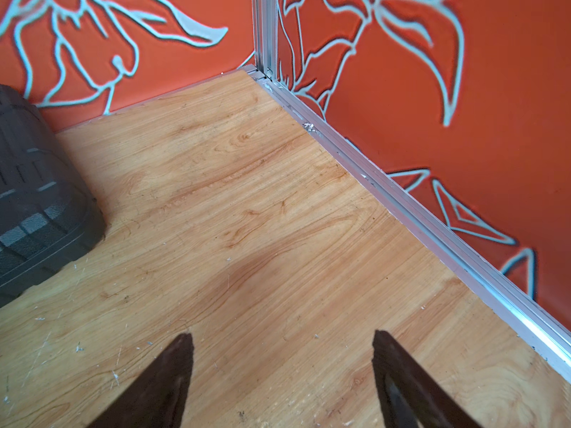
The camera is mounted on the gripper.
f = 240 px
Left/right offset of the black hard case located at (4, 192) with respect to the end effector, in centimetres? left: 24.3
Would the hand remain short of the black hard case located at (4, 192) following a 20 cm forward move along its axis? Nope
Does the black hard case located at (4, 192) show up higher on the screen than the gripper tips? Yep
